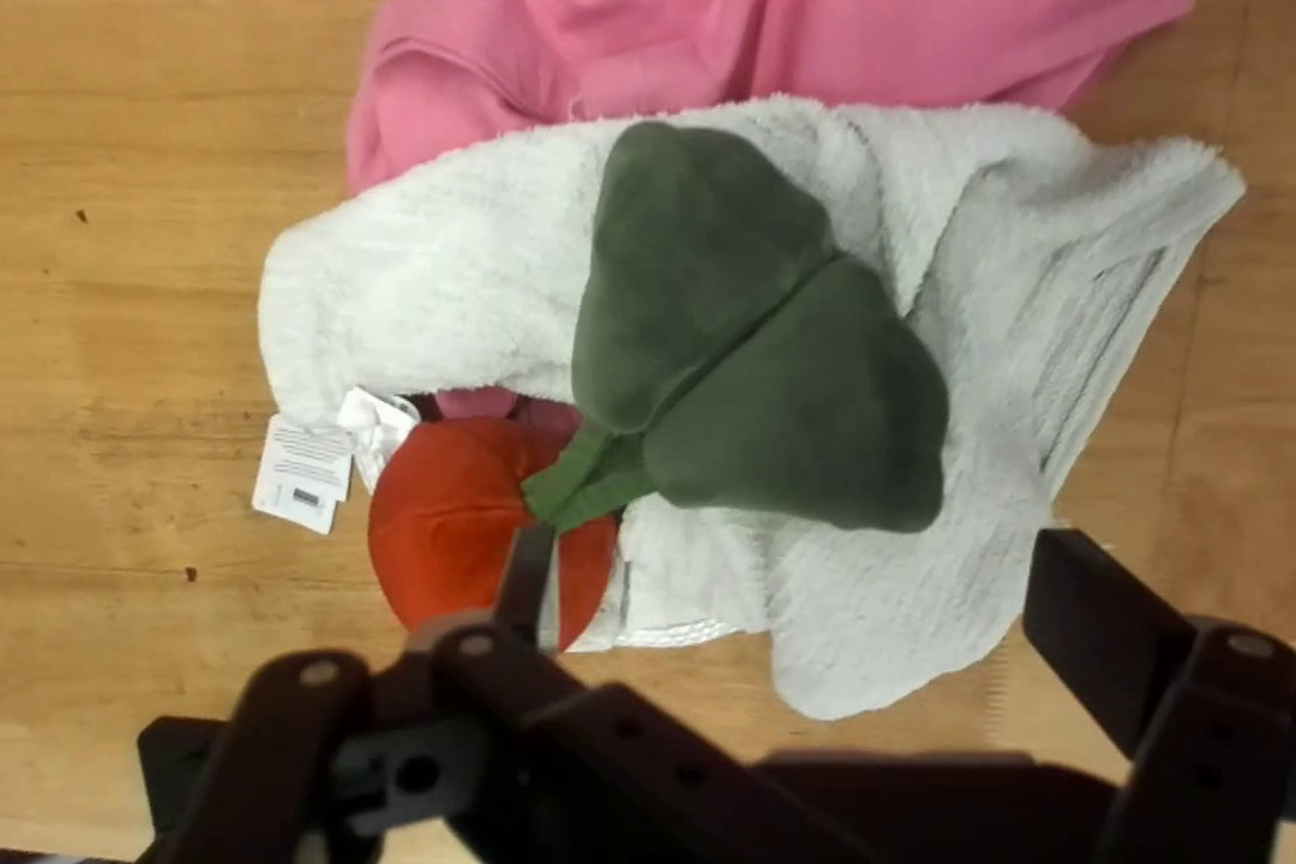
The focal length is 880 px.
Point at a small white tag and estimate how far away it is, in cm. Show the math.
Position in the image: (304, 466)
Endpoints: (260, 464), (347, 487)
Size in the image = √((347 - 260)² + (487 - 464)²) = 90 px
Physical size ≈ 3.6 cm
Distance from the camera = focal length × physical size / size in the image = 880 × 3.6 / 90 = 35.2 cm
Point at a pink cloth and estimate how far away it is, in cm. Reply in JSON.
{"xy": [485, 67], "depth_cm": 24.1}
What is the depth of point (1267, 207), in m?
0.267
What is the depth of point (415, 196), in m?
0.260
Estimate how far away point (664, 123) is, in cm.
22.9
